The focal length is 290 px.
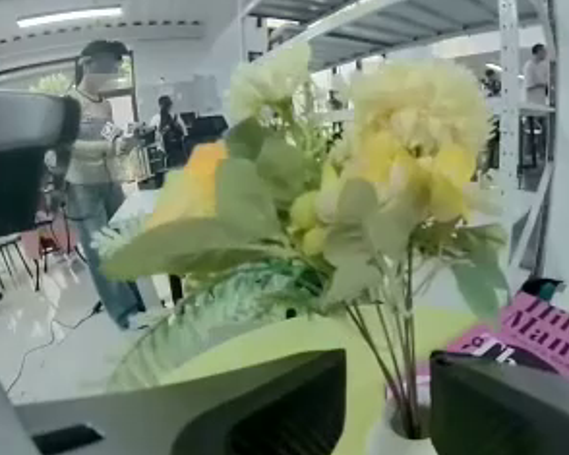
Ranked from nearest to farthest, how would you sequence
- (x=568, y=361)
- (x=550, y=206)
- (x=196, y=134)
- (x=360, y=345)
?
(x=568, y=361) < (x=360, y=345) < (x=550, y=206) < (x=196, y=134)

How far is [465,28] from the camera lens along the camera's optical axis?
1.067 meters

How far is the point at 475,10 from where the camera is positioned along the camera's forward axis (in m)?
0.840

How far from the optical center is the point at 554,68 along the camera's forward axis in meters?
0.709

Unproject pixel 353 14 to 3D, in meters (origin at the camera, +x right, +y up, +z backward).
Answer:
(0.226, 0.871, -1.005)

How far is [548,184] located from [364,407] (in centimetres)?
121.6

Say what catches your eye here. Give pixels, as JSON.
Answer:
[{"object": "thin stems", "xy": [395, 357]}]

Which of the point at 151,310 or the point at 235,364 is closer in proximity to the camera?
the point at 235,364

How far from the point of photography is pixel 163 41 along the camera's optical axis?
4.699m

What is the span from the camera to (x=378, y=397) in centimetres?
28.6

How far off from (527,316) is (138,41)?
6070 millimetres

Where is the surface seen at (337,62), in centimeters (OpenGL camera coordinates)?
(34.0, 124.2, -200.2)

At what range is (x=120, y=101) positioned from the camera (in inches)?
196.80

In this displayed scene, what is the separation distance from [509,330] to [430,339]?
0.108 metres

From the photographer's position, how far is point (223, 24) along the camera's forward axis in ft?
13.882

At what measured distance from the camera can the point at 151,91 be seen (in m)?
4.894

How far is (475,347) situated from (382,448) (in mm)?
192

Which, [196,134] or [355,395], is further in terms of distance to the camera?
[196,134]
